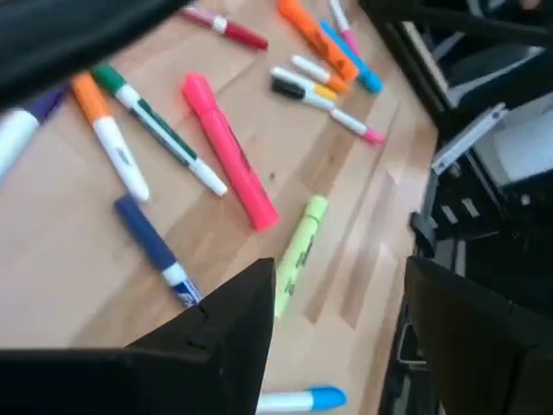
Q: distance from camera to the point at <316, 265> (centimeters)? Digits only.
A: 31.4
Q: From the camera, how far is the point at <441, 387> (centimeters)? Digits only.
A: 8.1
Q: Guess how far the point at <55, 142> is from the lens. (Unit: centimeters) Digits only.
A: 20.7
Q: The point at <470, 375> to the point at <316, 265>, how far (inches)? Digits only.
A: 9.6
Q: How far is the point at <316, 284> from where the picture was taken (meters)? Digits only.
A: 0.307
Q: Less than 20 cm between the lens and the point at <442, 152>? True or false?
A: false
